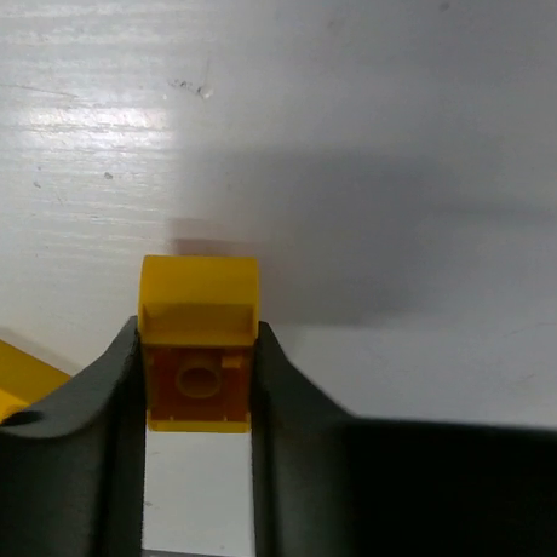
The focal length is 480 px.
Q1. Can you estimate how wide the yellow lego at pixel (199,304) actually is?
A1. 2.9 cm.

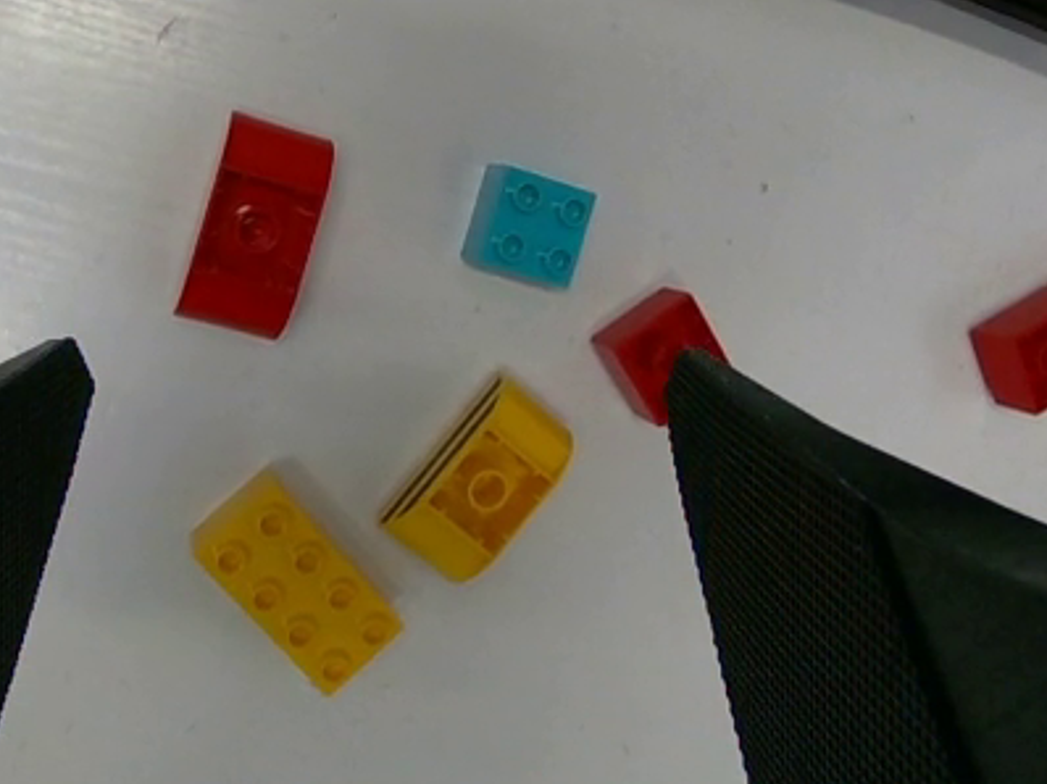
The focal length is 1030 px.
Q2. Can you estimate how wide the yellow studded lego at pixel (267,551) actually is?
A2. 3.1 cm.

